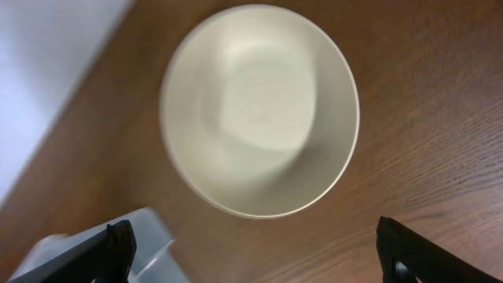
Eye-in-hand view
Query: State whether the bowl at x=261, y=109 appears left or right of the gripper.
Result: Right.
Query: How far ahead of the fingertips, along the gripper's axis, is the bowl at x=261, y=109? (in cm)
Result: 20.2 centimetres.
